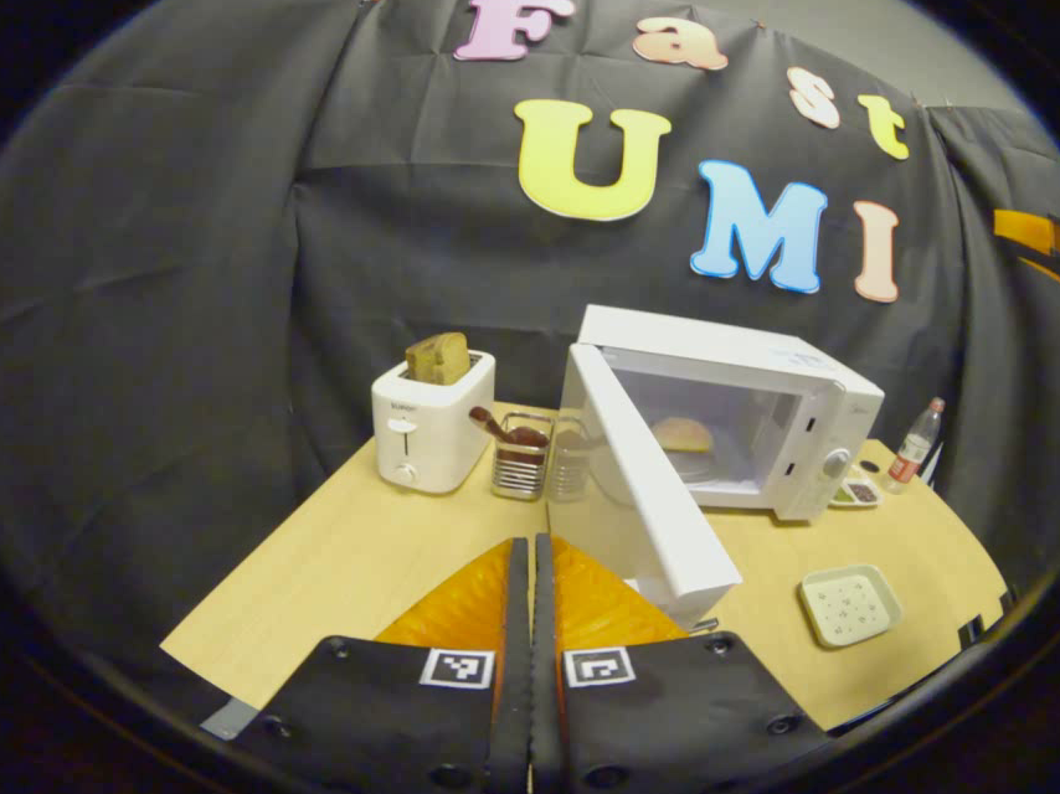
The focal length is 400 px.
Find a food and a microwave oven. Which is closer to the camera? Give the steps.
Food: at (438, 357), depth ≈ 54.7 cm
Microwave oven: at (731, 379), depth ≈ 44.5 cm
Comparison: 44.5 < 54.7
Closer to the camera: microwave oven
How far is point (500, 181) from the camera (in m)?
0.764
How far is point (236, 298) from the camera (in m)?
0.624
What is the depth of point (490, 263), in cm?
80.7
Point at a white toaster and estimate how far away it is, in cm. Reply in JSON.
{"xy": [433, 441], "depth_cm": 49.5}
